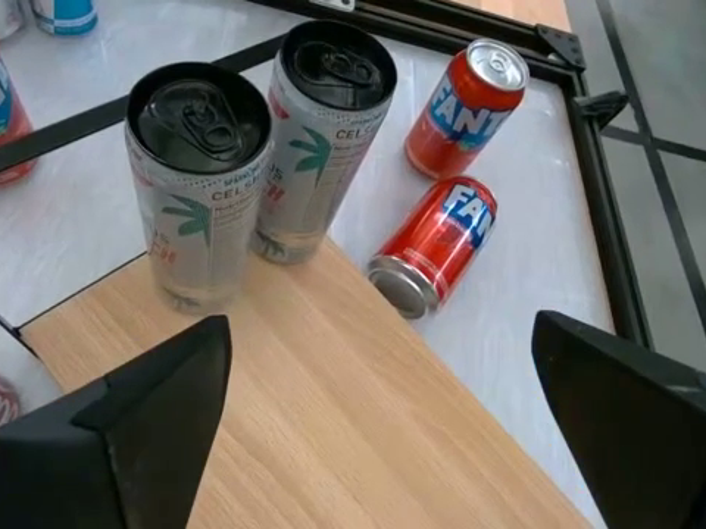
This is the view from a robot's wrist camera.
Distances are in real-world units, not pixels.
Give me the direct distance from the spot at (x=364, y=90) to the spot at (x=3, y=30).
361 millimeters
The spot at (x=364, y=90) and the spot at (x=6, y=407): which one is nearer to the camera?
the spot at (x=364, y=90)
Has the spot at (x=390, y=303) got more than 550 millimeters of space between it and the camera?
no
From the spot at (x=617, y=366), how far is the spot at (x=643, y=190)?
2090 millimeters
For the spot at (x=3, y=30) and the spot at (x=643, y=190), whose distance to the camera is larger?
the spot at (x=643, y=190)
